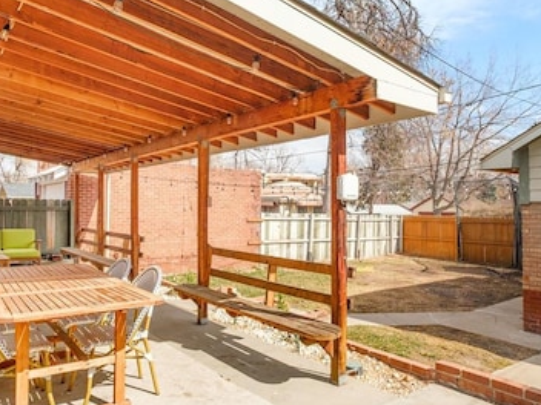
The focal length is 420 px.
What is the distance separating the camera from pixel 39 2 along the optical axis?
3.20 metres

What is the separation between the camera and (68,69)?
475cm

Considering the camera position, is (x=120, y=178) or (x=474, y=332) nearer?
(x=474, y=332)

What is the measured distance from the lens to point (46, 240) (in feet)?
38.7

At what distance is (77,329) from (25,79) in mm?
3084

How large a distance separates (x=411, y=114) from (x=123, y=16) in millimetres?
2779

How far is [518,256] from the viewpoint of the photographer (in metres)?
13.2

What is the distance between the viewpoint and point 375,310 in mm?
7403

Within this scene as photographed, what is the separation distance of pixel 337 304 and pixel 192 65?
266cm

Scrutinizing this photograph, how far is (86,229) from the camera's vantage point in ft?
36.2

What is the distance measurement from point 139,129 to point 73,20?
375cm

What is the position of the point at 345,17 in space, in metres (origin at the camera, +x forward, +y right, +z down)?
(13.85, 2.45, -6.07)

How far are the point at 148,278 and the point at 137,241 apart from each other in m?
4.32

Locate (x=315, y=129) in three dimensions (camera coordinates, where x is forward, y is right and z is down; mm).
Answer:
(5401, 582, -935)

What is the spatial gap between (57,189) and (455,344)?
13.3 meters

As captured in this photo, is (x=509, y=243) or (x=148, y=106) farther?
(x=509, y=243)

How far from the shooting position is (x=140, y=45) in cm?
366

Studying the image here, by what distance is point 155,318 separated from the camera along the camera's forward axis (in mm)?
6190

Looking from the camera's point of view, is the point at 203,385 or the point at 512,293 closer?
the point at 203,385

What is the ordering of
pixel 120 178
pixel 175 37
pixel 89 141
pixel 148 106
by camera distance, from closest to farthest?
pixel 175 37 → pixel 148 106 → pixel 89 141 → pixel 120 178

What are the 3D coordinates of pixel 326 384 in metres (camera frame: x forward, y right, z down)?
(3.95, 0.53, 1.72)

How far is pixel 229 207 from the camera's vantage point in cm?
1192

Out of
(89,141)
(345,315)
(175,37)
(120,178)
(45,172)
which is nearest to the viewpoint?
(175,37)
